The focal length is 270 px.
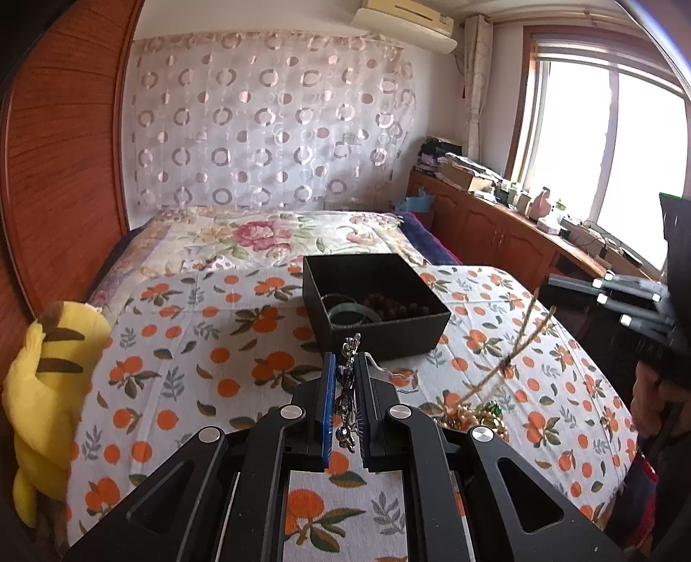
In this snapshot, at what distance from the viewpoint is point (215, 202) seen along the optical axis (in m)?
1.850

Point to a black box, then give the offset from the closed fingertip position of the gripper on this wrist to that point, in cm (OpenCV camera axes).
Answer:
[376, 329], offset (2.8, -0.4, 9.8)

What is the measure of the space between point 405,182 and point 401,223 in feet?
3.317

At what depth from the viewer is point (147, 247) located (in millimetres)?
802

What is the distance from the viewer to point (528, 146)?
57.29 inches

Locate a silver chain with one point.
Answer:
[348, 381]

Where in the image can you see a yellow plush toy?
[43,389]

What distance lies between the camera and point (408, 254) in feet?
3.773

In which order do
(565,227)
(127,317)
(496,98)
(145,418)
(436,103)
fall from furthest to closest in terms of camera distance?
(436,103)
(496,98)
(565,227)
(127,317)
(145,418)

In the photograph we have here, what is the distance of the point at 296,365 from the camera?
0.818 feet

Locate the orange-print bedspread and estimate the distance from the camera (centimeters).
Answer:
(194, 359), 23.2 centimeters

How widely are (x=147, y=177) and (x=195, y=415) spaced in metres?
2.199

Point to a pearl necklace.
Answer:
(518, 342)

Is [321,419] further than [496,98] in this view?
No

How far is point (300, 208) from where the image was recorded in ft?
6.933

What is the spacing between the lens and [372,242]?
1.182m

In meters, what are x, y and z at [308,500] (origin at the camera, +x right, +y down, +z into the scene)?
(-0.026, 0.147, 0.145)

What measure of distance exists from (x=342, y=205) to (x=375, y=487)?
7.288ft

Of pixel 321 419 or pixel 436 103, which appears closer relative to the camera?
pixel 321 419

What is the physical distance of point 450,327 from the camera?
1.070ft

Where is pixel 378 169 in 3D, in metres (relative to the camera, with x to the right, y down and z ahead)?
(0.281, -1.053, 2.063)

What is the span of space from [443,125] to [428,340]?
2461mm
